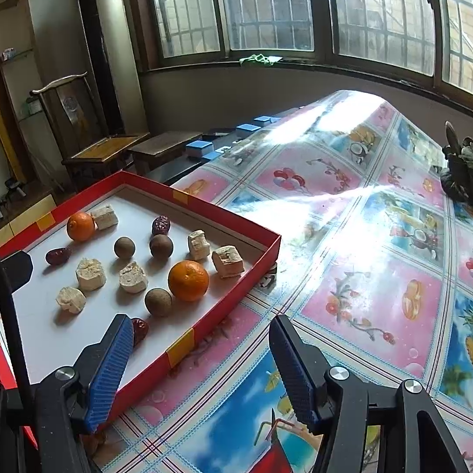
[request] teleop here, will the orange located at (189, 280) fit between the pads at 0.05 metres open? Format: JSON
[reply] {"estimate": true}
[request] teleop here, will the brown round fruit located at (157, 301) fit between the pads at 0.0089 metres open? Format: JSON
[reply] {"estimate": false}
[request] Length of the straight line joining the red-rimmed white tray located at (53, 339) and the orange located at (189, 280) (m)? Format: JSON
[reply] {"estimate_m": 0.133}
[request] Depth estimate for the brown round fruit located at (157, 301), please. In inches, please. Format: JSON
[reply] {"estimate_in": 8.1}
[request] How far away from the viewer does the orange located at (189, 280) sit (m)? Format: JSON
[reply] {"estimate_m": 0.210}
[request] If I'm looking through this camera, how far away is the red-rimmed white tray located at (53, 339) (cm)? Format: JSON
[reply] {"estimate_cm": 20.6}
